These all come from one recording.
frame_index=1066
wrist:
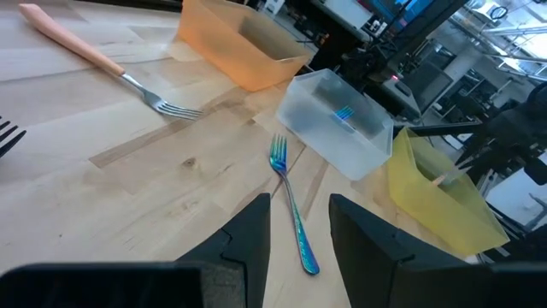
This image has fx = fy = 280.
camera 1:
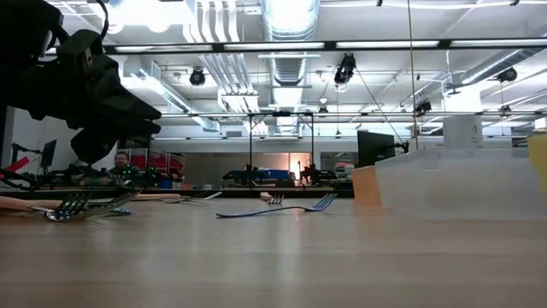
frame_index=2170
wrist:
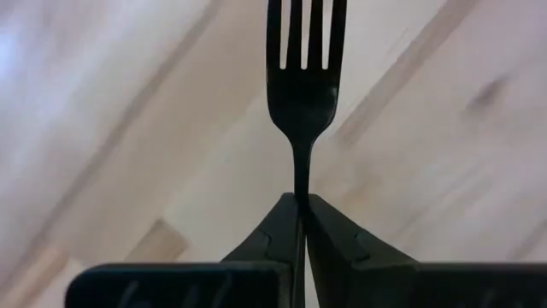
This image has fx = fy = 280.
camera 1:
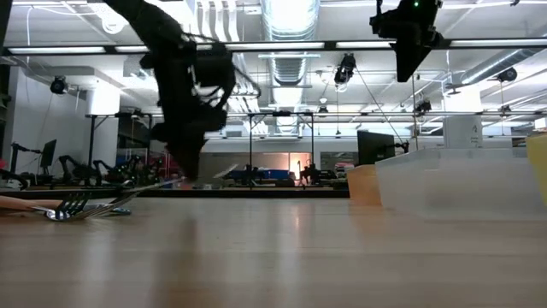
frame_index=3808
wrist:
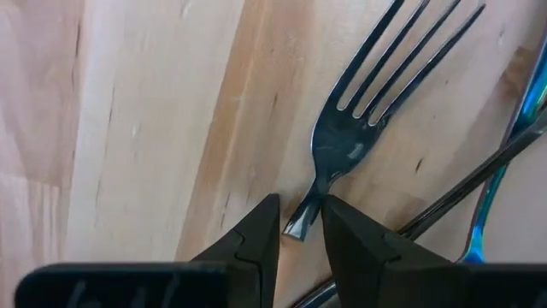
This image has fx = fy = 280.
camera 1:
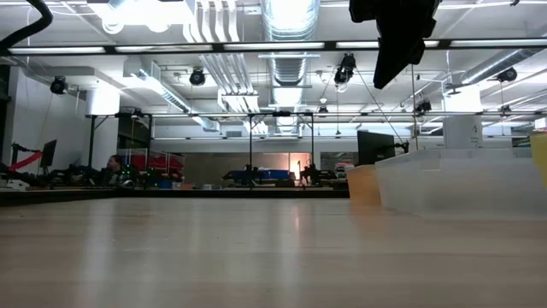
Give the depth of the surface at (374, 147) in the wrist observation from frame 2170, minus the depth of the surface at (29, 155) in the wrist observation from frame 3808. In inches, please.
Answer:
2 inches
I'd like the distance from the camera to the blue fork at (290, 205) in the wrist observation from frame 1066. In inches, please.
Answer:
12 inches
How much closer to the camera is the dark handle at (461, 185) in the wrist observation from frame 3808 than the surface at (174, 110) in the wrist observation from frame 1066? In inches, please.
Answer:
8 inches
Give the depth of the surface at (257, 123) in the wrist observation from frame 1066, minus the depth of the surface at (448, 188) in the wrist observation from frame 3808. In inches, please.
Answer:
11 inches
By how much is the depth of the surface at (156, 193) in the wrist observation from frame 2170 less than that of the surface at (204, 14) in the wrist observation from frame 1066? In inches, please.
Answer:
11 inches
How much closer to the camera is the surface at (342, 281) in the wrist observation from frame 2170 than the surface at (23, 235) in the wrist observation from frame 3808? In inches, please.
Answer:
2 inches
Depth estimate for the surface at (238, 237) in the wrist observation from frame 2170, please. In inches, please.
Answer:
6 inches
